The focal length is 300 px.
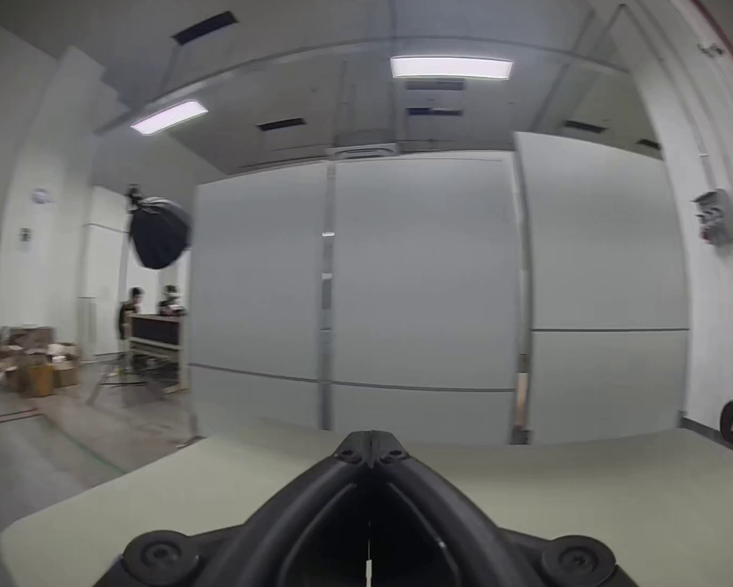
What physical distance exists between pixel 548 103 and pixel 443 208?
6.221 metres

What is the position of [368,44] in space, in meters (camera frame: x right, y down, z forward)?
(0.015, -3.216, 3.072)

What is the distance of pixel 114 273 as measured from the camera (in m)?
4.386

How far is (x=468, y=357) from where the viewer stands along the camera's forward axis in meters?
1.403

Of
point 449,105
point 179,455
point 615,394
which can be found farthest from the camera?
point 449,105

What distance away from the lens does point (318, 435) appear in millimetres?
1091

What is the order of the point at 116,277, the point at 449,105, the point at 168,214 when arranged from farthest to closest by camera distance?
the point at 449,105 > the point at 116,277 > the point at 168,214

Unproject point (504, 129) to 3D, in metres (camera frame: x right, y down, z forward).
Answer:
(3.402, -4.121, 6.355)

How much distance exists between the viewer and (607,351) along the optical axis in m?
1.238

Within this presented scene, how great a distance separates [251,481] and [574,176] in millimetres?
1982

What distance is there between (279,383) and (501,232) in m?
1.425

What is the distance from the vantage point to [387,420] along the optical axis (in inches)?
57.33

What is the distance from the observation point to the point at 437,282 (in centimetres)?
146.7

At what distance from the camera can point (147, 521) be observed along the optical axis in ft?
1.370

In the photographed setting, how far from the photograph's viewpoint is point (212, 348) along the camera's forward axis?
1.688 m

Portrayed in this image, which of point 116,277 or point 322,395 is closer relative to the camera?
point 322,395

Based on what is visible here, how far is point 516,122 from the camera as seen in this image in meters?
5.980

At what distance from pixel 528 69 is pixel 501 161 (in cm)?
505.2

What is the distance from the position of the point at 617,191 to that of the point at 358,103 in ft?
19.819

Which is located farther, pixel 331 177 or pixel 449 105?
pixel 449 105

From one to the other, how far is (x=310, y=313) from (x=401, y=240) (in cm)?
60.5

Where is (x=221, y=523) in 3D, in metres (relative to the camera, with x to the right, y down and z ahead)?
(-0.321, 0.500, 0.489)

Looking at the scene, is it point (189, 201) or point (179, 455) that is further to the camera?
point (189, 201)
